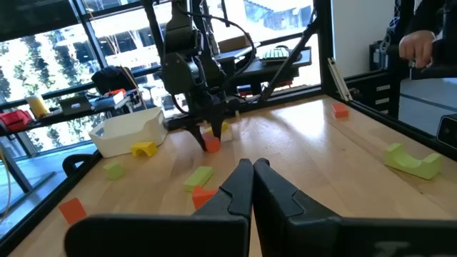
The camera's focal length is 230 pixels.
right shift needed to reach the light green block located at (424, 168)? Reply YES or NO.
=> YES.
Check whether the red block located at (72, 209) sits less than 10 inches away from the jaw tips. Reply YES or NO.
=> NO.
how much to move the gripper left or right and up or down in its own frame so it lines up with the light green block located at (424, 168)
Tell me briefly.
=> Move 10.3 inches to the right and 4.1 inches down.
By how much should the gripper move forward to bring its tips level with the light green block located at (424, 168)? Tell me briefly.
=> Approx. 7.4 inches.
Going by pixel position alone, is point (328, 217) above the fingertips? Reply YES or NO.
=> NO.
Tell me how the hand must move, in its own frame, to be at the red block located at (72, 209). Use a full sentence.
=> Move the gripper 11.6 inches to the left, 8.6 inches down and 9.5 inches forward.
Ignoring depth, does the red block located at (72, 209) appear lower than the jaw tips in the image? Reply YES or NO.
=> YES.
